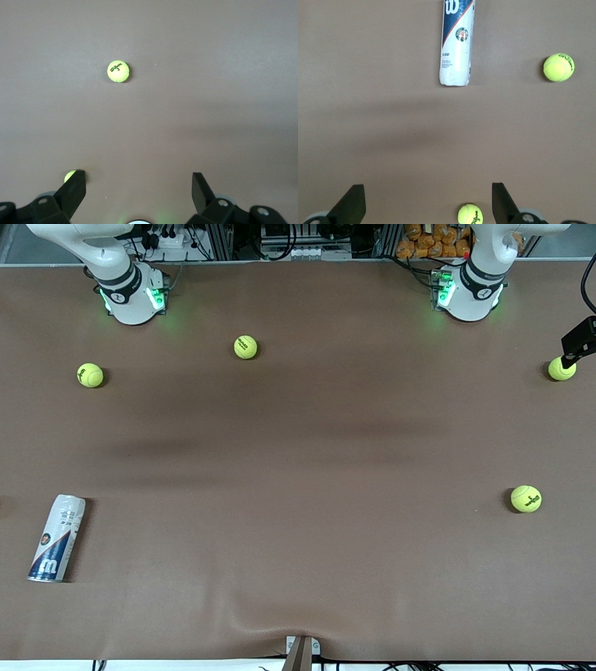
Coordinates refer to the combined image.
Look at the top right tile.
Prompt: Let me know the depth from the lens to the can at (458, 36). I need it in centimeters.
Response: 49.2 cm

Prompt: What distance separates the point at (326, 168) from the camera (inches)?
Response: 24.4 in

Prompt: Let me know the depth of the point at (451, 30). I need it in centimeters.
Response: 49.3 cm

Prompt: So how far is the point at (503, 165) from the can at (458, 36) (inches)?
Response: 14.2 in

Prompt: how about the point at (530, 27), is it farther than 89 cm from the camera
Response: no

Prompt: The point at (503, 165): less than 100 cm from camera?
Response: yes

